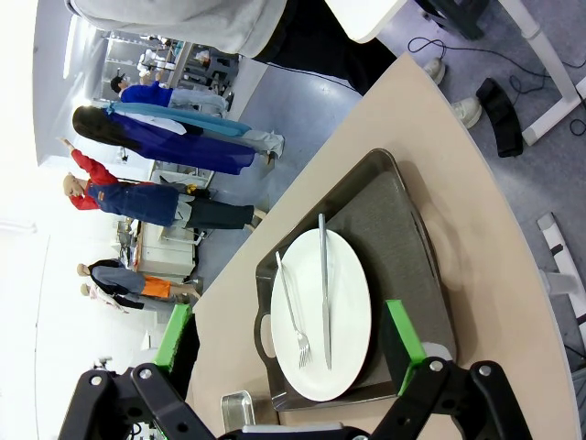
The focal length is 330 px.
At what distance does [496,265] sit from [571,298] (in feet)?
2.782

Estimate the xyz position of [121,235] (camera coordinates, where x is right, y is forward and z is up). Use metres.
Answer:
(-2.737, 4.749, -0.145)

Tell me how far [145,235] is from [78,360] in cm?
207.7

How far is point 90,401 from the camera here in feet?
0.246

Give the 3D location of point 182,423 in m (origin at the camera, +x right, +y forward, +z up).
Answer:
(-0.029, 0.072, -0.052)

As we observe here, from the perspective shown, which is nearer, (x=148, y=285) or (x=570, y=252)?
(x=570, y=252)

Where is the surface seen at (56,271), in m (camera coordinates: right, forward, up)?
(-3.613, 4.076, -0.696)

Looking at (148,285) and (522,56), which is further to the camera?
(148,285)

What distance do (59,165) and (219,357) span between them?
420.3cm

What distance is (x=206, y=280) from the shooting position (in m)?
4.132

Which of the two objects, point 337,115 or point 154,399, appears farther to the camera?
point 337,115

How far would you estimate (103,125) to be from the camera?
5.700ft

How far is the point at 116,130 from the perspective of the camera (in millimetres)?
1805

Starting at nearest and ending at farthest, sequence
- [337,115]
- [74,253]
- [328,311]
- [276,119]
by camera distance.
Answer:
[328,311] → [337,115] → [276,119] → [74,253]

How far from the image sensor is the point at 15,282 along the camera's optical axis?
3.593 meters

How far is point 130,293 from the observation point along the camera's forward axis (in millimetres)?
3918

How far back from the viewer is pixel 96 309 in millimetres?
4168

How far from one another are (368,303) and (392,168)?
168 mm

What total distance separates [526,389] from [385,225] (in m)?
0.254

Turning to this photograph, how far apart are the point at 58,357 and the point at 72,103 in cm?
345.7

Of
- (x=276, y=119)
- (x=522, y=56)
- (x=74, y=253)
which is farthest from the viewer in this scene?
(x=74, y=253)

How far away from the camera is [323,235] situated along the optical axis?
47.8 cm

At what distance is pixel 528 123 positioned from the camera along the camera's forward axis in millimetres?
959
